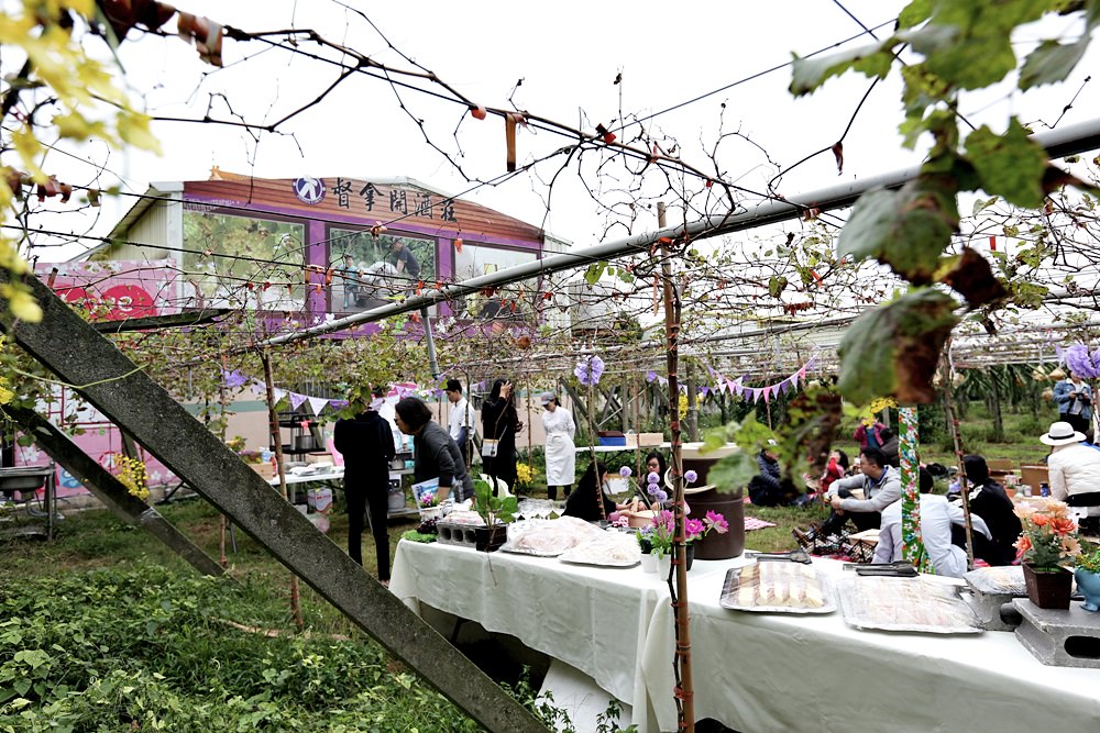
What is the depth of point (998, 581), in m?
2.438
